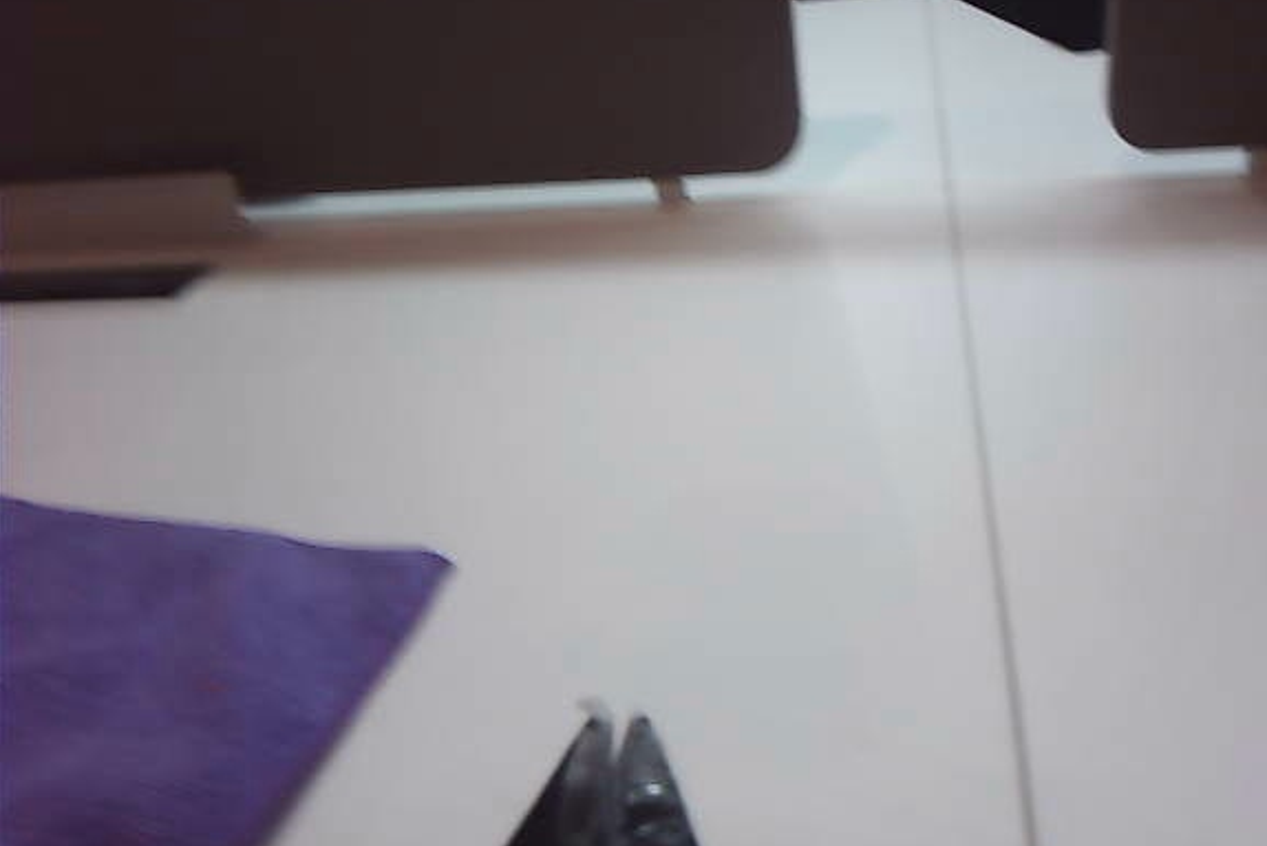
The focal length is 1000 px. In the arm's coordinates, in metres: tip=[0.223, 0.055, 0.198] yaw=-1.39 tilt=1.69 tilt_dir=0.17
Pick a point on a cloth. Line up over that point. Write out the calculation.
Cloth: pixel (177, 661)
Going straight down, the gripper lands: below the image
Offset right in the image ≈ -0.214 m
Offset up in the image ≈ 0.211 m
Image right, in the arm's axes = (cos(yaw), sin(yaw)) = (cos(-1.39), sin(-1.39)) = (0.180, -0.984)
Image up, in the arm's axes = (-sin(yaw), cos(yaw)) = (0.984, 0.180)
Move = offset right · image right + offset up · image up = -0.214 · (0.180, -0.984) + 0.211 · (0.984, 0.180) = (0.169, 0.249) m
Goal = tip + move = (0.223, 0.055) + (0.169, 0.249) = (0.392, 0.304) m
Distance to move = √(0.169² + 0.249²) = 0.301 m
Lined up before the move (within 0.02 m)? 0.301 ≥ 0.02, so no
